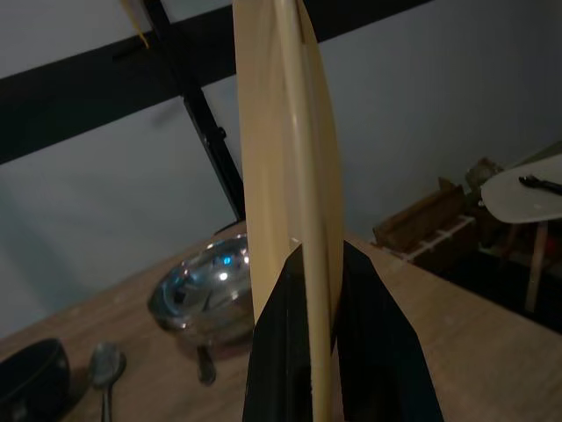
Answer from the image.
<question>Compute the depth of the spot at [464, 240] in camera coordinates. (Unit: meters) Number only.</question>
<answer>1.284</answer>
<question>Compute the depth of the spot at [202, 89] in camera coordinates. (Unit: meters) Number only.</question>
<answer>1.063</answer>
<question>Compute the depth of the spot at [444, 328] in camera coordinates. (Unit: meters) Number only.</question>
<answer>0.285</answer>
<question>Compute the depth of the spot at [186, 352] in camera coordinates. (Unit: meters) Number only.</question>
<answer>0.382</answer>
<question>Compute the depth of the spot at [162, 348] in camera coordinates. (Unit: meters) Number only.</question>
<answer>0.404</answer>
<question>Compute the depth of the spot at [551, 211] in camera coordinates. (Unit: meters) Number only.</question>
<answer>0.870</answer>
